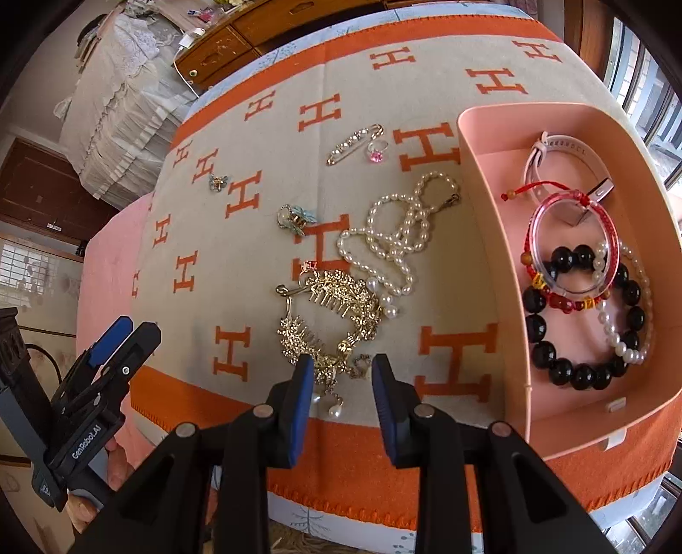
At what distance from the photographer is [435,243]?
0.150m

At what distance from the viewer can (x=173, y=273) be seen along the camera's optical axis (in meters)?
0.264

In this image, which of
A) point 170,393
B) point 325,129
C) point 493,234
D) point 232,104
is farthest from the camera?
point 232,104

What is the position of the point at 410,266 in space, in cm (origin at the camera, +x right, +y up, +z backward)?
(4.2, 1.6, -15.4)

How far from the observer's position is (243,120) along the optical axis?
0.266m

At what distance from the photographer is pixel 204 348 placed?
22.0 centimetres

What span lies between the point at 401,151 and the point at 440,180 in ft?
0.132

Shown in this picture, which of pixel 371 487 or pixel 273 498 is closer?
pixel 371 487

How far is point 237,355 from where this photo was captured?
0.200 metres

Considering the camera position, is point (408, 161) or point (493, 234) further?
point (408, 161)

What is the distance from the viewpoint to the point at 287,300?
18.6cm

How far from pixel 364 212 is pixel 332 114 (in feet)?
0.393

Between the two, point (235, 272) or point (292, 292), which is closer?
point (292, 292)

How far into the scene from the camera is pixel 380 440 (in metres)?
0.143

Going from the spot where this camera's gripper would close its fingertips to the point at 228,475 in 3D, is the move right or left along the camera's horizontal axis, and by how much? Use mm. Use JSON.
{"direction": "left", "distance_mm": 29}

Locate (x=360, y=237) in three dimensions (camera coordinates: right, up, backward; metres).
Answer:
(0.013, 0.038, -0.171)

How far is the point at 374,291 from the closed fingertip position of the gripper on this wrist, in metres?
0.052

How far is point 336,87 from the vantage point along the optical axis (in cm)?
21.0

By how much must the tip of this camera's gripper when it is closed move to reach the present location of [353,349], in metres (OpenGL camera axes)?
(0.006, 0.002, -0.031)

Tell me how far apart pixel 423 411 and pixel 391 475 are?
0.098m

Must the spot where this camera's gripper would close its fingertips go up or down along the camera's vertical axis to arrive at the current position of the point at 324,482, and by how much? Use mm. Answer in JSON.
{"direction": "down", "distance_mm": 99}

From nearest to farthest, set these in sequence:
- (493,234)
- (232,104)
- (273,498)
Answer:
1. (493,234)
2. (273,498)
3. (232,104)

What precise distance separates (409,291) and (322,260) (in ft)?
0.212

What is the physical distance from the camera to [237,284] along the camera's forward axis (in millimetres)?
212

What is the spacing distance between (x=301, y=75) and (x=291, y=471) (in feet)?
1.378

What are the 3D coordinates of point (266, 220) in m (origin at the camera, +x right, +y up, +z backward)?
(-0.064, 0.062, -0.210)

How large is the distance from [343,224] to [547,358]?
154 millimetres
